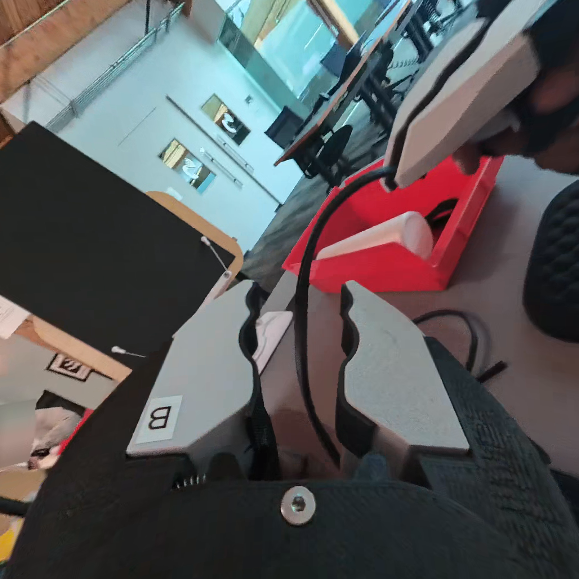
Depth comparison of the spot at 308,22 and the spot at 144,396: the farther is the spot at 308,22.
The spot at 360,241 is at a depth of 0.43 m.
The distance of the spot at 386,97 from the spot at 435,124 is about 3.67 m.
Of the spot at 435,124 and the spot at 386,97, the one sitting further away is the spot at 386,97.
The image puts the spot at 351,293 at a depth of 0.11 m.
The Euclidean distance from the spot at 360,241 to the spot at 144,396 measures 0.40 m.
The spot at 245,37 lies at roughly 4.87 m from the camera.
